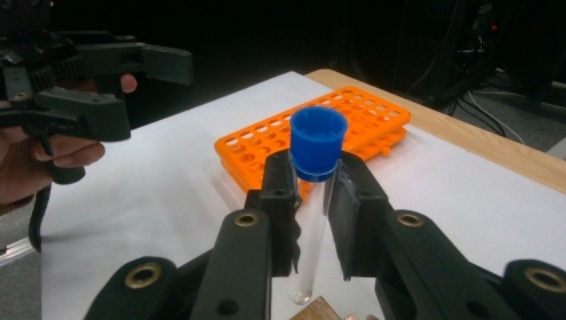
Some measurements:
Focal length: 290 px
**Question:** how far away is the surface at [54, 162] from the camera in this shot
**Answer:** 219 millimeters

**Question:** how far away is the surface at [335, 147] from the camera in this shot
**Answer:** 71 millimeters

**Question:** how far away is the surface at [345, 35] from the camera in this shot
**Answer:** 1546 millimeters

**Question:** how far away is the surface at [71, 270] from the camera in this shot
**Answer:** 301 millimeters

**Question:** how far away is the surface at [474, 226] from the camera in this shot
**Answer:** 296 millimeters

